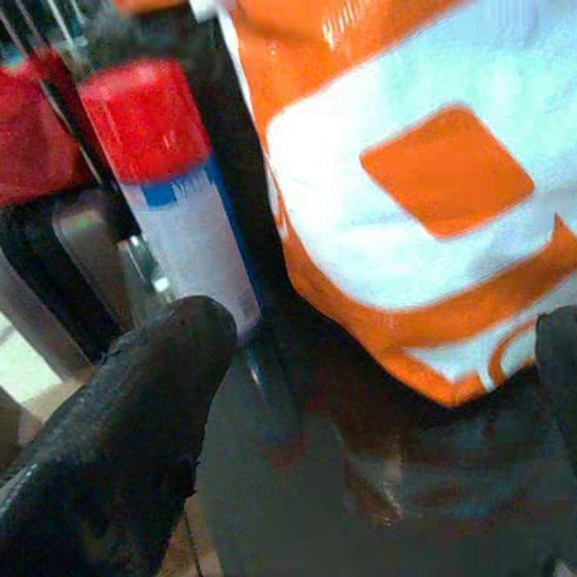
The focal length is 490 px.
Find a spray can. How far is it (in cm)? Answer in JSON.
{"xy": [140, 105], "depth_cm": 23.5}
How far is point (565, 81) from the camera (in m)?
0.177
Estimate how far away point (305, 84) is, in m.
0.192
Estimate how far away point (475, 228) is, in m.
0.210
